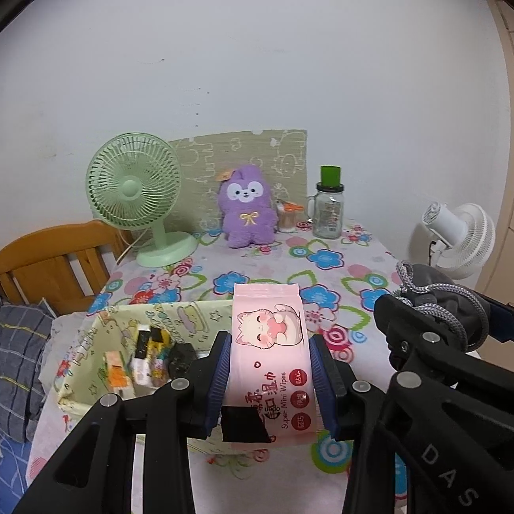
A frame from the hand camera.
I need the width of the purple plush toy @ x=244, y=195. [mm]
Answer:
Roughly 127 mm
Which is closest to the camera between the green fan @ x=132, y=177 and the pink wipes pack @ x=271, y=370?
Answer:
The pink wipes pack
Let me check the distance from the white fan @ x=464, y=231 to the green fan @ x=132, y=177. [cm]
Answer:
Roughly 94.8 cm
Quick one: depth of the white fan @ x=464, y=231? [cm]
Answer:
Roughly 61.0 cm
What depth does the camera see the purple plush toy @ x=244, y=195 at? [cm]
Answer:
Roughly 58.0 cm
